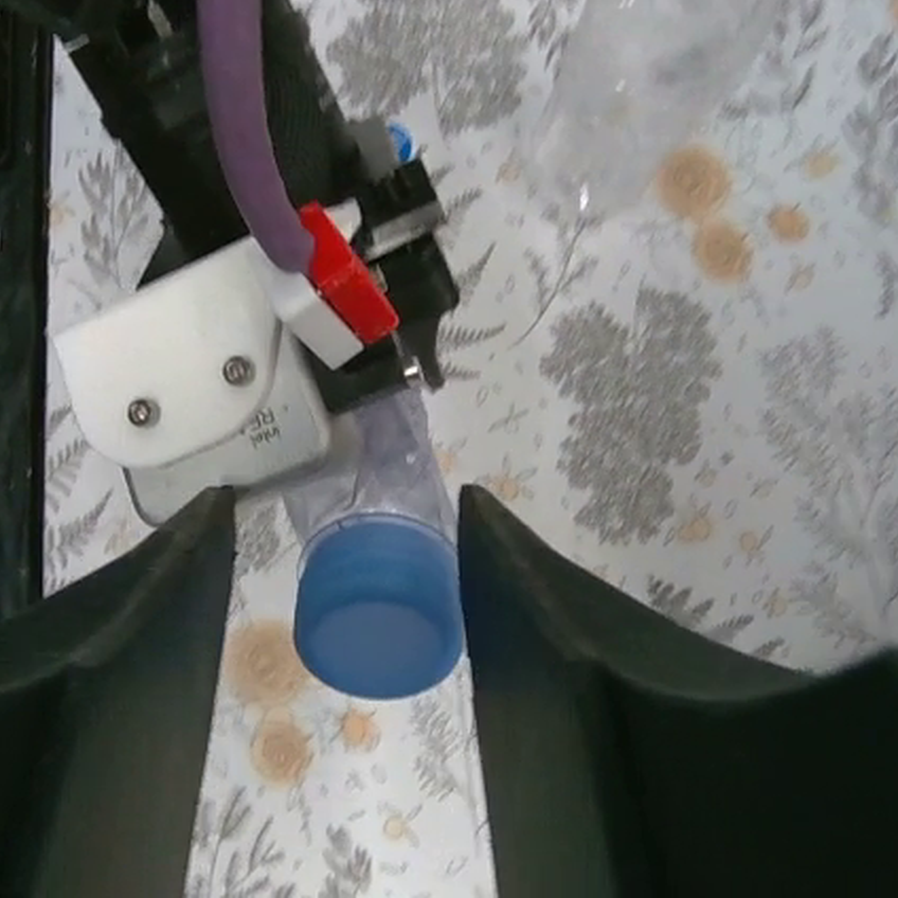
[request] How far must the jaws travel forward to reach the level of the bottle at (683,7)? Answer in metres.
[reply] Roughly 0.194 metres
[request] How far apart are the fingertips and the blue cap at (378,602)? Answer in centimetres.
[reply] Roughly 1.8 centimetres
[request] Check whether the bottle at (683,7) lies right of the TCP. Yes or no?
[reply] Yes
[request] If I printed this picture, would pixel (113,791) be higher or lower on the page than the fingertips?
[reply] Lower
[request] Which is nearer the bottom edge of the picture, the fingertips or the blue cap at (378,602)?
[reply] The blue cap at (378,602)
